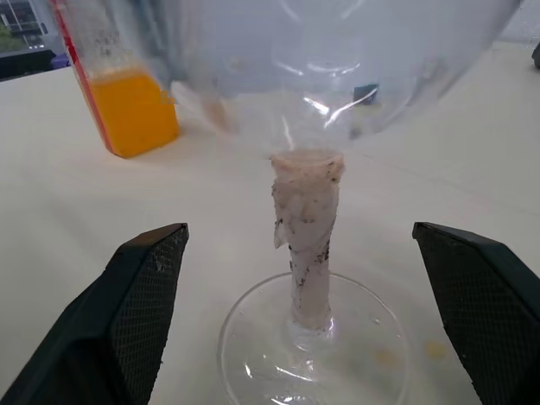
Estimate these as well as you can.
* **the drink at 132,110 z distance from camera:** 10.6in
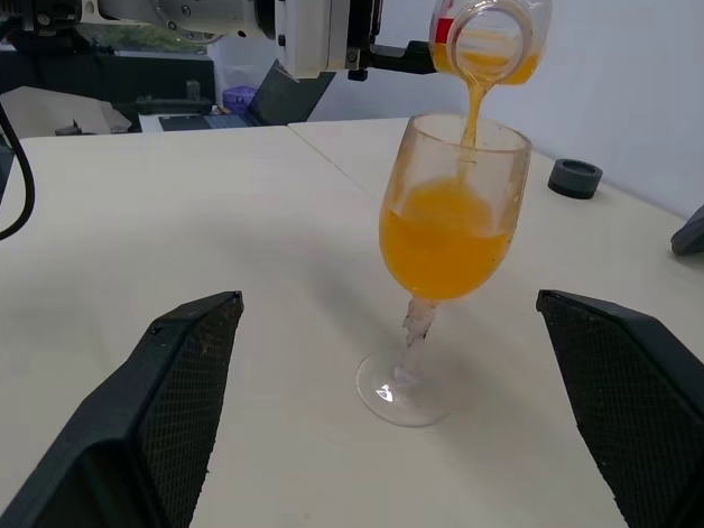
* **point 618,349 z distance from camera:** 3.0in
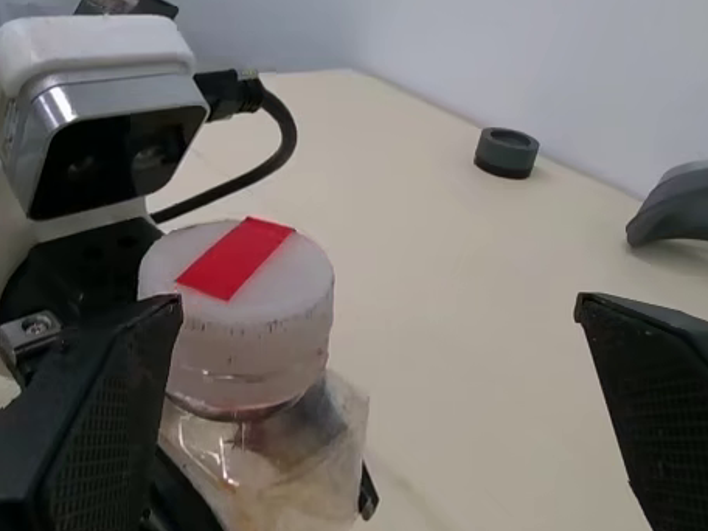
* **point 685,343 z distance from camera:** 3.1in
